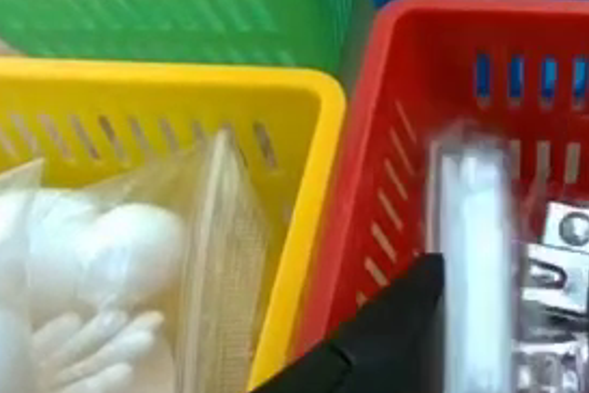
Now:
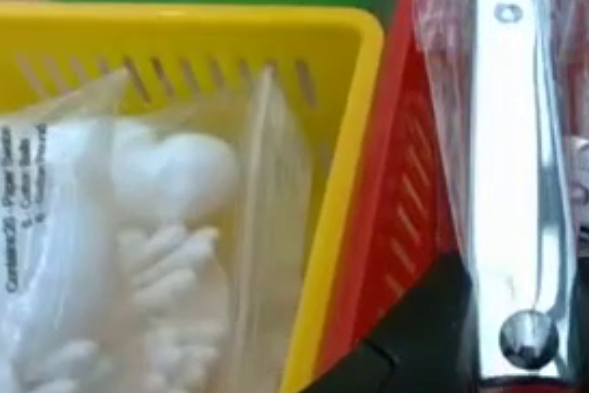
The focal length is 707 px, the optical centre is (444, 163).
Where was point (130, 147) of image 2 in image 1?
[62, 230]
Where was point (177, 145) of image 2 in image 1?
[119, 222]
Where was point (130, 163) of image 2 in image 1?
[62, 247]
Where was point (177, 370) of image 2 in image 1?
out of view
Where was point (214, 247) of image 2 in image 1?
[156, 335]
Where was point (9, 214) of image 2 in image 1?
out of view
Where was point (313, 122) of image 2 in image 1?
[274, 187]
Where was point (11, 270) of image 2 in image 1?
out of view
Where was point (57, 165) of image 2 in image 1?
out of view
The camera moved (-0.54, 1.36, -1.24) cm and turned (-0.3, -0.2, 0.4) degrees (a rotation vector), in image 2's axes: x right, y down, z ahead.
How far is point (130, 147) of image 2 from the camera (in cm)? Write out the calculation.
Match in image 1: (62, 230)
Lens distortion: small
Corrected for the turn = (62, 230) rotated by (0.3, 0.2, -0.4) degrees = (66, 229)
Parallax in y = 229 - 147 = 82 px
Pixels from centre = 229 - 163 = 66 px
Depth = (focal length * move down - pixels from centre * move ahead) / parallax = (707 * 1.36 - 66 * (-1.24)) / 82 = (961.52 - (-81.84)) / 82 = 1043.36 / 82 = 12.7 cm
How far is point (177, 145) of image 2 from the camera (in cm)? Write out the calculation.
Match in image 1: (119, 222)
Lens distortion: small
Corrected for the turn = (119, 222) rotated by (0.3, 0.2, -0.4) degrees = (123, 220)
Parallax in y = 220 - 145 = 75 px
Pixels from centre = 220 - 163 = 57 px
Depth = (focal length * move down - pixels from centre * move ahead) / parallax = (707 * 1.36 - 57 * (-1.24)) / 75 = (961.52 - (-70.68)) / 75 = 1032.2 / 75 = 13.8 cm
